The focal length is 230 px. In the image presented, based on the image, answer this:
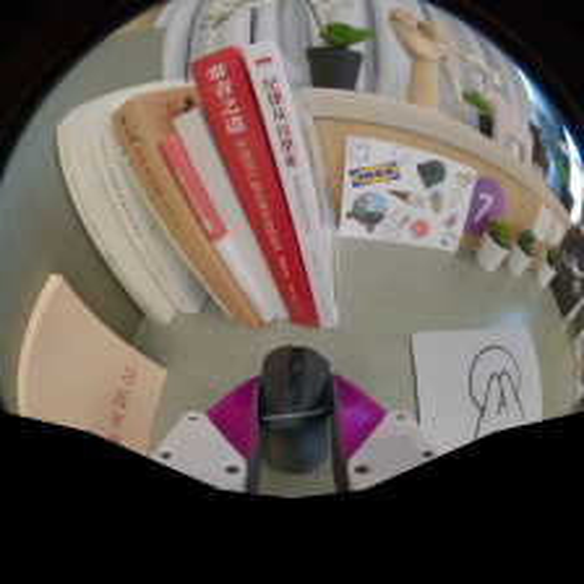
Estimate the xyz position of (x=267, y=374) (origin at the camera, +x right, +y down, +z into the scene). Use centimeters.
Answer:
(-1.5, 5.0, 13.2)

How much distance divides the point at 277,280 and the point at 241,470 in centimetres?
14.2

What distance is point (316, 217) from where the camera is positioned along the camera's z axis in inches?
5.33

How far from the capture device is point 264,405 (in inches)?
4.50

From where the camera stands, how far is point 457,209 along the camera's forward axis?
0.852ft

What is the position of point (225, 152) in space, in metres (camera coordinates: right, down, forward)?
(-0.037, -0.077, 0.105)

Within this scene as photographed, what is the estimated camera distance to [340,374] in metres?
0.20

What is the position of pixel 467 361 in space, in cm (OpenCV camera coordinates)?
(19.6, 7.8, 18.8)

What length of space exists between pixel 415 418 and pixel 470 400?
73 millimetres

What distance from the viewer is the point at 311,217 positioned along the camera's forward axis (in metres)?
0.13

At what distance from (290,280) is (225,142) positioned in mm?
113

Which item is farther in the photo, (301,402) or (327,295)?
(327,295)

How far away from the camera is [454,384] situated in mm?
174

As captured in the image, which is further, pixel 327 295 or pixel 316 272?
pixel 327 295

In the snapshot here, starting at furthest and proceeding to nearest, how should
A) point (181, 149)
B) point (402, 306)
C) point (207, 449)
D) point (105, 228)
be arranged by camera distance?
1. point (402, 306)
2. point (105, 228)
3. point (181, 149)
4. point (207, 449)

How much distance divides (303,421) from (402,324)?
0.17m

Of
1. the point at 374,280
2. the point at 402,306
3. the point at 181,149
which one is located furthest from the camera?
the point at 374,280

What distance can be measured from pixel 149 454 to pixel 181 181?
23.6 cm

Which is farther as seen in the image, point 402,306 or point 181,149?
point 402,306

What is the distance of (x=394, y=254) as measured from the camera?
0.979ft

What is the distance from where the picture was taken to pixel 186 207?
0.421 feet

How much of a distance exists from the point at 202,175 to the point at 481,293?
366 millimetres

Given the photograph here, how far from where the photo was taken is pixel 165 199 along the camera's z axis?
12.0 centimetres
